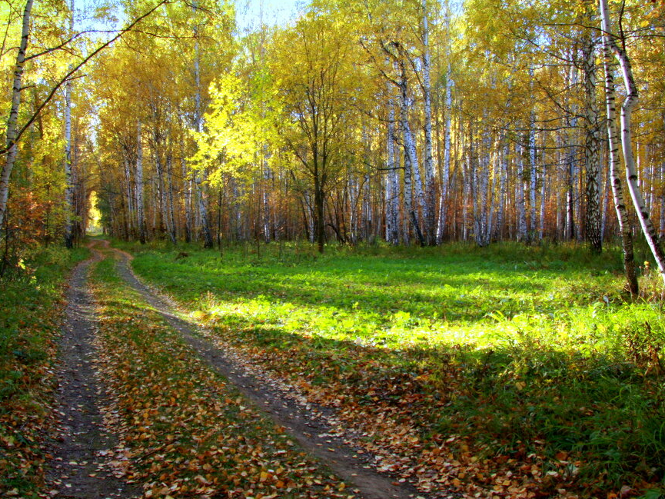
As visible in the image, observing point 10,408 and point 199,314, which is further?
point 199,314

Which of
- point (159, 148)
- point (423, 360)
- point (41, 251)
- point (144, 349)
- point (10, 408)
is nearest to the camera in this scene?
point (10, 408)

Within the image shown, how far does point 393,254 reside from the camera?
2262 cm

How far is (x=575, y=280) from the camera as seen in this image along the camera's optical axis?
12.1 metres

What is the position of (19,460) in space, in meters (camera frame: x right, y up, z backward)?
(-3.10, -2.09, -4.59)

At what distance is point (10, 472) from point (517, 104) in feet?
72.4

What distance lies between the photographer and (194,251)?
2838 cm

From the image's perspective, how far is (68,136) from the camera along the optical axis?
87.5 feet

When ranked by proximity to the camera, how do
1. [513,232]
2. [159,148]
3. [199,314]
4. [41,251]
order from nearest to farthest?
[199,314], [41,251], [159,148], [513,232]

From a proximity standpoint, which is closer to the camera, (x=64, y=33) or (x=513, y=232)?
(x=64, y=33)

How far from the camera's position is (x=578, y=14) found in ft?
31.0

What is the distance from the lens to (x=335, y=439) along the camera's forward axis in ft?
17.8

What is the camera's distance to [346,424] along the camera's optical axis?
18.9 feet

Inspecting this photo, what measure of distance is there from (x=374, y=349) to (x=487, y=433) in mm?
3074

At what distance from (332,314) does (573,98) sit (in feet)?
41.4

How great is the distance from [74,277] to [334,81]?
47.5 ft

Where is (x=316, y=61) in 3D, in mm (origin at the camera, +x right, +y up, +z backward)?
(-751, 8800, -21564)

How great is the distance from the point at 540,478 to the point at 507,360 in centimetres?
222

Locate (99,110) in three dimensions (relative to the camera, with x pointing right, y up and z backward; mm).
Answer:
(-17390, 10396, -34527)

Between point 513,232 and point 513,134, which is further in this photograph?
point 513,232

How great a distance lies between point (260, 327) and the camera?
9.84 metres

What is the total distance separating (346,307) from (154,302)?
19.9ft

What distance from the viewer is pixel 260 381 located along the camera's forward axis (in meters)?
7.25
